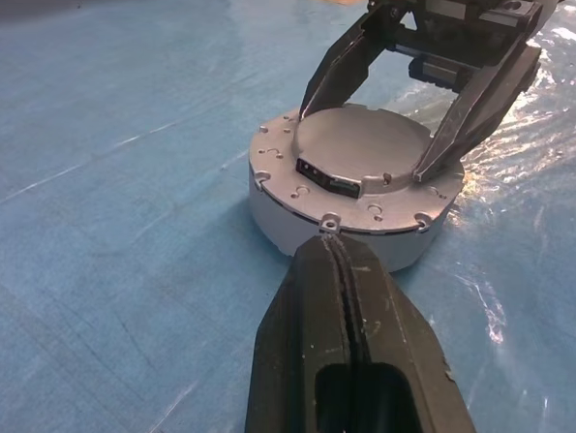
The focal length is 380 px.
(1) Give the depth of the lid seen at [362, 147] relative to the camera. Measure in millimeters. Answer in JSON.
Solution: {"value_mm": 164}
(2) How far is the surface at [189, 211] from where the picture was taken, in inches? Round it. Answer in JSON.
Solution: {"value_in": 8}
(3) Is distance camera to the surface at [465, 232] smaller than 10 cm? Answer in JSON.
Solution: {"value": false}
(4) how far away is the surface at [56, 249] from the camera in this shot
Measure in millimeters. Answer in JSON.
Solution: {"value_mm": 172}
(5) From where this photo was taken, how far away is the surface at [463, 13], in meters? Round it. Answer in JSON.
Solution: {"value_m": 0.17}
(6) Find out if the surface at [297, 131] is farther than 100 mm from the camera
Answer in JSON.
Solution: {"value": true}
